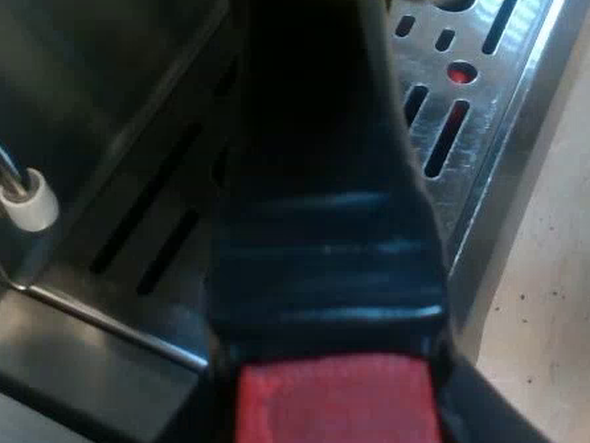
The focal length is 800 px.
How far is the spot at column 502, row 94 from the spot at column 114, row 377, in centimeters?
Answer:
Approximately 16.5 centimeters.
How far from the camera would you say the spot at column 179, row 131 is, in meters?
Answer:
I'd estimate 0.274 meters.
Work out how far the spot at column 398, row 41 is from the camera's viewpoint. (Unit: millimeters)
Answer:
300 millimeters.
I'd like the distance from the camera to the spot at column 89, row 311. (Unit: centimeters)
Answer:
Looks like 23.9 centimeters.
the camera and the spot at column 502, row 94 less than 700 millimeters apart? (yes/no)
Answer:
yes
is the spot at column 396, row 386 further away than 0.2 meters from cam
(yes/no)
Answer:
no
